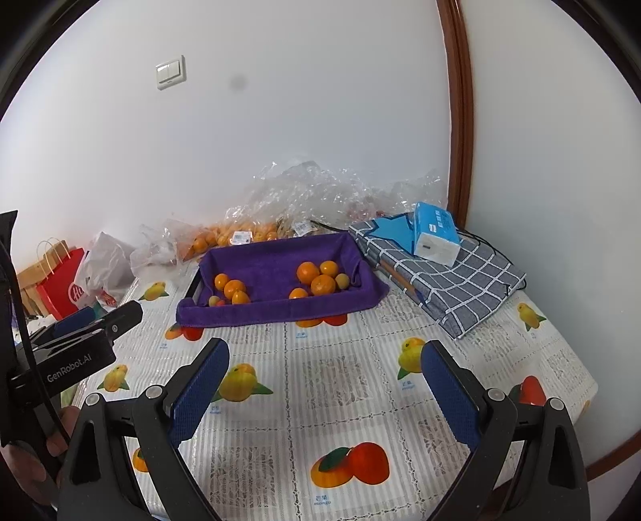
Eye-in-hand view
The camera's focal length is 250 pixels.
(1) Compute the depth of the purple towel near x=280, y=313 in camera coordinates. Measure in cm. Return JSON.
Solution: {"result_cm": 37.6}
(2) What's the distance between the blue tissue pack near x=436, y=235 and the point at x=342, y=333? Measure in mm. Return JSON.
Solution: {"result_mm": 251}
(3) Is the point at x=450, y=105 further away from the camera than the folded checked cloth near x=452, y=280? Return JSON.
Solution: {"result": true}
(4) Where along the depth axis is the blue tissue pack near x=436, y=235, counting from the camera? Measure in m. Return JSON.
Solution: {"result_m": 0.425}
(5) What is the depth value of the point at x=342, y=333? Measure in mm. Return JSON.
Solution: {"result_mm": 360}
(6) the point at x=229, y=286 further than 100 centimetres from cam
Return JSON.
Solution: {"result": false}
